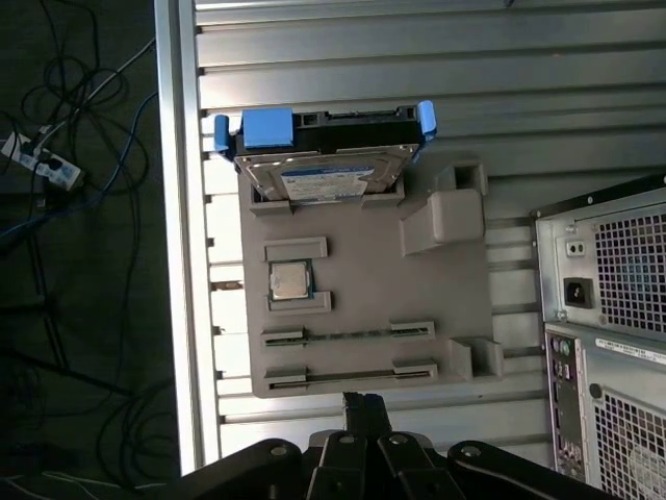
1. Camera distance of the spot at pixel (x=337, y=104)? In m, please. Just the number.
0.379
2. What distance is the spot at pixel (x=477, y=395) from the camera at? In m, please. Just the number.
0.373
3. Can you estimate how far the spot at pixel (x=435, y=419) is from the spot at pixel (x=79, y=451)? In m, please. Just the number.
1.223
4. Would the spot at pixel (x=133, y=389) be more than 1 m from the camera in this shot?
yes
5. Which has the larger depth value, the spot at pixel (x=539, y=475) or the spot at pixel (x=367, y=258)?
spot at pixel (x=367, y=258)
